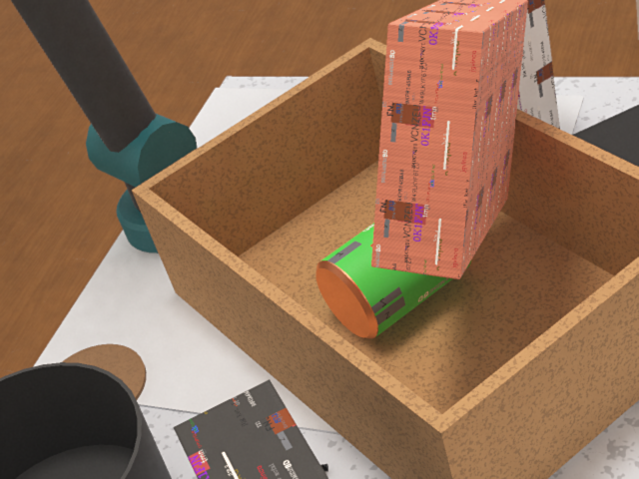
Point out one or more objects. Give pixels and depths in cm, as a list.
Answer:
- box (446, 133): 75.6 cm

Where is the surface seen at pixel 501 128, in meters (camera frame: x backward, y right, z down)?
(-0.880, 0.132, -0.080)

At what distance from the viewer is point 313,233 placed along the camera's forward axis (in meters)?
1.09

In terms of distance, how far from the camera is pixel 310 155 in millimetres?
1091

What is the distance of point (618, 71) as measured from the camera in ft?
7.19

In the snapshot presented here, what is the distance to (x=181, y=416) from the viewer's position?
96.9cm

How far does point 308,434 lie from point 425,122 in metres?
0.29

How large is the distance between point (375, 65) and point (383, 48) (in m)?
0.02

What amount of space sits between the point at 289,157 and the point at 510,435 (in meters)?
0.38

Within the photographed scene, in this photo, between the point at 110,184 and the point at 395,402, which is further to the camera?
the point at 110,184

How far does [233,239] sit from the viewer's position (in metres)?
1.08

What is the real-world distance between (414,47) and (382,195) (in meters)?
0.10

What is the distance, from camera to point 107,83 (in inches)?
39.71

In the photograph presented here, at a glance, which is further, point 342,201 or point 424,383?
point 342,201

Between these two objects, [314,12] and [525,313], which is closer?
[525,313]

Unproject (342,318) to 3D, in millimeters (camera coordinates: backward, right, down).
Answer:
(-981, 19, 64)

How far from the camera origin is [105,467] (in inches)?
37.07

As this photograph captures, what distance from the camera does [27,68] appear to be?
8.816 ft
